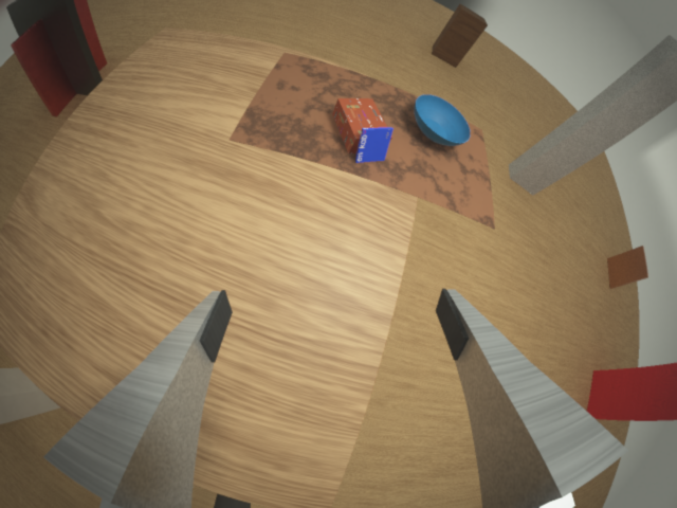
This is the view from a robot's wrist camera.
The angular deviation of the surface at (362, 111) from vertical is 90 degrees.
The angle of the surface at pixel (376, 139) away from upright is 22 degrees.
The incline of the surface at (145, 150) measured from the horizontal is 0 degrees.
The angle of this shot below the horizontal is 68 degrees.
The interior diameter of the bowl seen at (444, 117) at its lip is 15 centimetres.
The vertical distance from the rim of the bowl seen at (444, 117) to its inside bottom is 5 centimetres.
